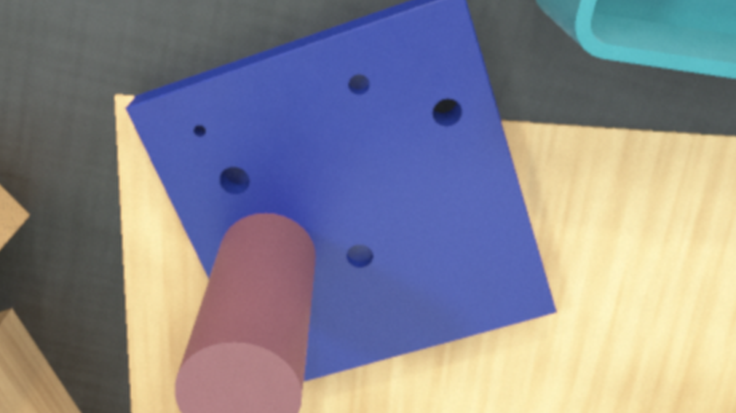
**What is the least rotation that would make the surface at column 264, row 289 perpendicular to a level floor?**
0°

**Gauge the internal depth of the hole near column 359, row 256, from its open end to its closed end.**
4 mm

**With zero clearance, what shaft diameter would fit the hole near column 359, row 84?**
7 mm

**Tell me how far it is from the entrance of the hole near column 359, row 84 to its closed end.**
5 mm

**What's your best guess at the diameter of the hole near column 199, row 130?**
4 mm

